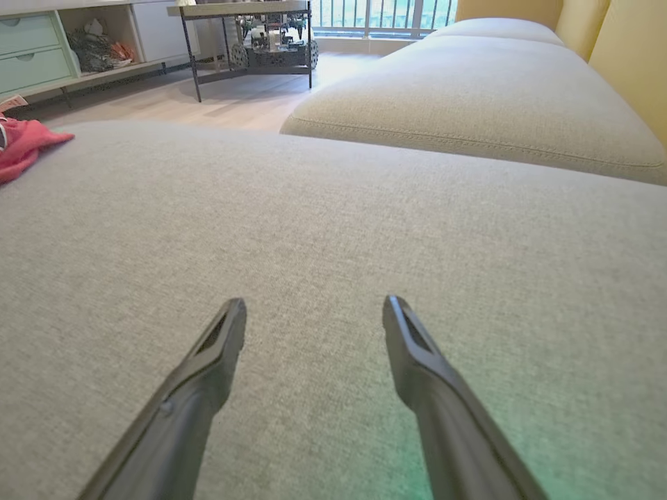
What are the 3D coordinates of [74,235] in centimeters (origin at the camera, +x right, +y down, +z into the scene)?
(-14.9, -0.9, 18.7)

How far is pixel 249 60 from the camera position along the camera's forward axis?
2.64 m

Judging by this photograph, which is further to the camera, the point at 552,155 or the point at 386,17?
the point at 386,17

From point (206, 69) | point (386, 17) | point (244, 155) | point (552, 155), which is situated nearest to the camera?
point (244, 155)

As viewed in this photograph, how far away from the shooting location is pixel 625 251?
0.17 m

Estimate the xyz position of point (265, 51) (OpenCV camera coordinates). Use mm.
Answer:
(-518, -1491, 2661)

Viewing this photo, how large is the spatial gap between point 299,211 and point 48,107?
2.67m

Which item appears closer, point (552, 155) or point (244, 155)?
point (244, 155)

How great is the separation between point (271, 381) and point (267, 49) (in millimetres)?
3052

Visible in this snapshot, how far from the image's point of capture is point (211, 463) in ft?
0.31

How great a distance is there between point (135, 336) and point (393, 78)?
2.131 ft

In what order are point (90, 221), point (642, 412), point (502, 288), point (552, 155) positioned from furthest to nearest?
point (552, 155) → point (90, 221) → point (502, 288) → point (642, 412)

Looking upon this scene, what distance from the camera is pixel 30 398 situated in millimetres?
108

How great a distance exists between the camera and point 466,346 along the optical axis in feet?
0.41

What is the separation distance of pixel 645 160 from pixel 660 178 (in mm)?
28

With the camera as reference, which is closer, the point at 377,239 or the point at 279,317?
the point at 279,317

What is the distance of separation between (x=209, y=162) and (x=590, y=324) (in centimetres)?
26.0

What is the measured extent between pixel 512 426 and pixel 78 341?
15.9 cm

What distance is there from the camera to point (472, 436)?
0.201 ft

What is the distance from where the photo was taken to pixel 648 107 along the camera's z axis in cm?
62.2

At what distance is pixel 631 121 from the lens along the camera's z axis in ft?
1.69

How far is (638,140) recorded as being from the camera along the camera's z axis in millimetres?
465

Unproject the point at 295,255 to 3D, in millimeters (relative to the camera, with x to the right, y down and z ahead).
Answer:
(-19, 3, 168)
